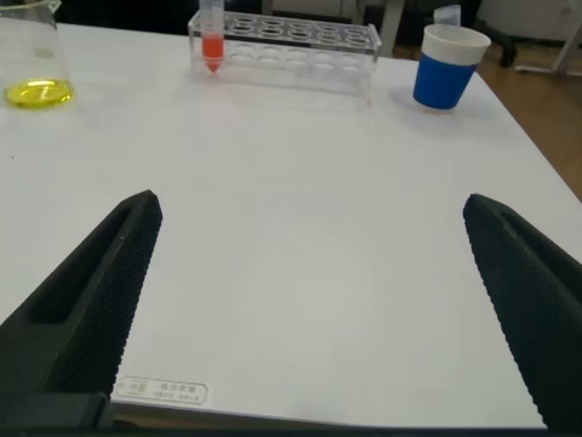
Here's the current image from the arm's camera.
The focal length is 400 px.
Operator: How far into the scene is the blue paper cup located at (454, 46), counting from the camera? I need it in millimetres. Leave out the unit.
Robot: 447
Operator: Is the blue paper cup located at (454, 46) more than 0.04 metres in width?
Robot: Yes
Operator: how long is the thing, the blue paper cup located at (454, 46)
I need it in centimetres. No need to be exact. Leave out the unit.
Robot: 10
